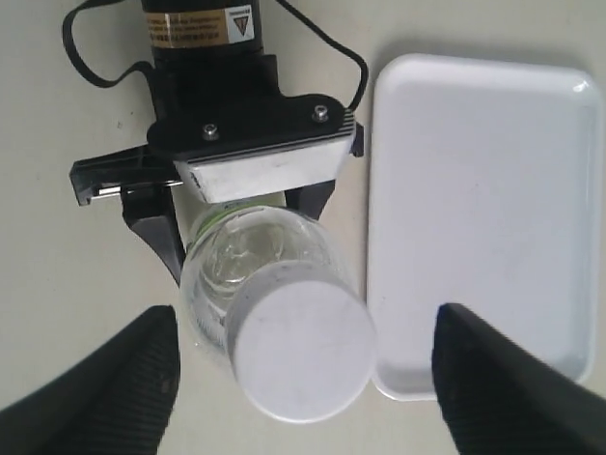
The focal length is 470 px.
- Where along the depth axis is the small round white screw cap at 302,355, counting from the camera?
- 12.2 centimetres
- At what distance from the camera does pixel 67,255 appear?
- 33.6 centimetres
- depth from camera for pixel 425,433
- 39.1 centimetres
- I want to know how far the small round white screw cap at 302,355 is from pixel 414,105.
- 29.0 centimetres
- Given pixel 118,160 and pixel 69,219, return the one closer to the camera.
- pixel 118,160
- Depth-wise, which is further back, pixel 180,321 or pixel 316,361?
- pixel 180,321
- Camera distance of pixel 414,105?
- 36.8 centimetres
